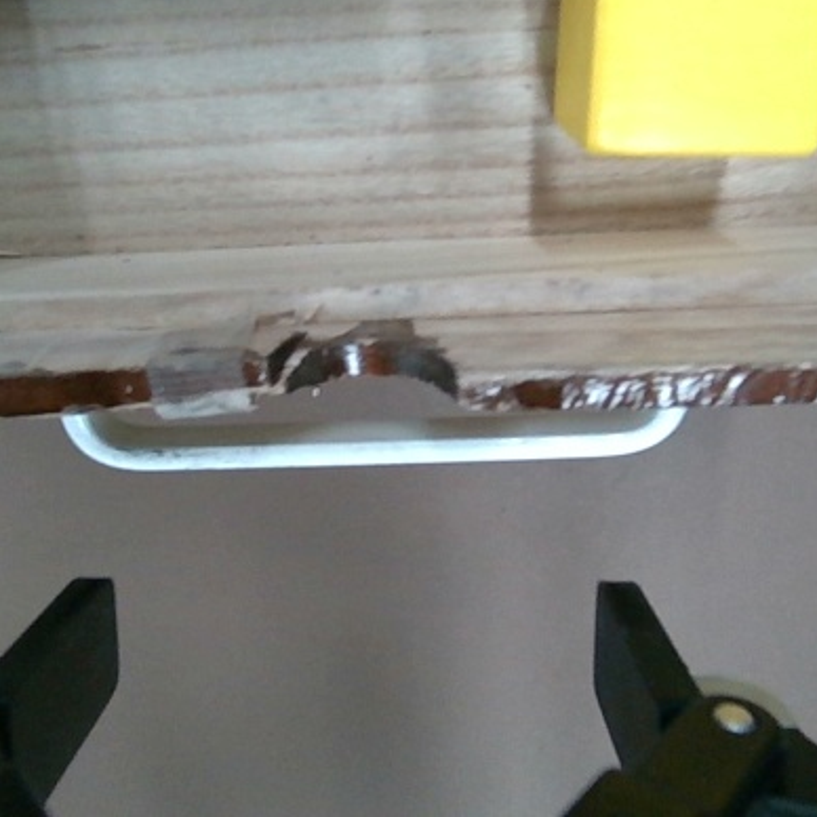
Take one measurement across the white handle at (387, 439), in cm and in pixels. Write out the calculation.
Physical size: about 15.6 cm
Opposite edges: (72, 441), (664, 439)
Size in pixels = sqrt((664 - 72)^2 + (441 - 439)^2) = 592 px
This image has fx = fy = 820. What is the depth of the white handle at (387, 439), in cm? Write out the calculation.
Distance from the camera = focal length * physical size / size in pixels = 820 * 15.6 / 592 = 21.6 cm
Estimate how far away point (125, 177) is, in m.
0.22
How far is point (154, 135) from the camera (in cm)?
21.8
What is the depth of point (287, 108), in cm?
21.5
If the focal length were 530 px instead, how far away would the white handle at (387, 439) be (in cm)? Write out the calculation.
Distance from the camera = focal length * physical size / size in pixels = 530 * 15.6 / 592 = 14.0 cm
